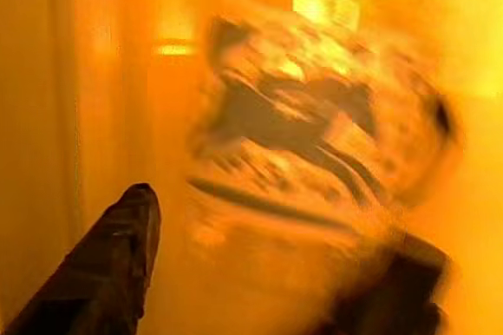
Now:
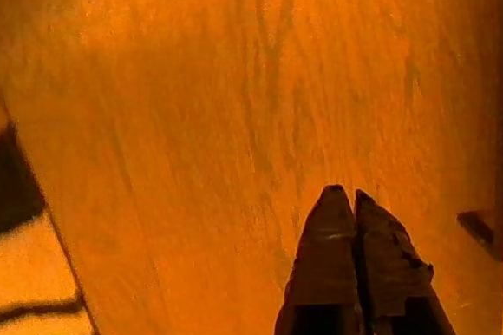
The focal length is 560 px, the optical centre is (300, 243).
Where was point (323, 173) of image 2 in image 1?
[199, 280]
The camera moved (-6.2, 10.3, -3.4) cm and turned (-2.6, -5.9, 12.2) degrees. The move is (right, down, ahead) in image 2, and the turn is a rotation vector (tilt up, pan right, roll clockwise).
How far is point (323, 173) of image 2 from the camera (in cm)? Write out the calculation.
Same point in image 1: (199, 280)
Lens distortion: small
Corrected for the turn = (199, 280) rotated by (2.6, 5.9, -12.2) degrees = (265, 269)
Shift in y = 269 - 173 = 96 px
Pixels from centre = 269 - 243 = 26 px
Depth = (focal length * move down - pixels from centre * move ahead) / shift = (560 * 10.3 - 26 * (-3.4)) / 96 = (5768 - (-88.4)) / 96 = 5856.4 / 96 = 61.0 cm
